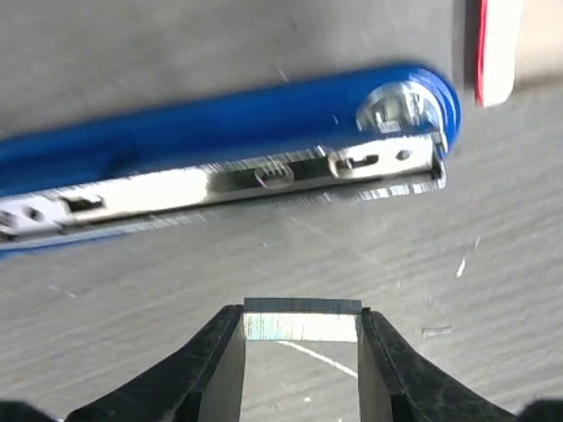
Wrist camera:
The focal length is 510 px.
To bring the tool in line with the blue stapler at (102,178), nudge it left.
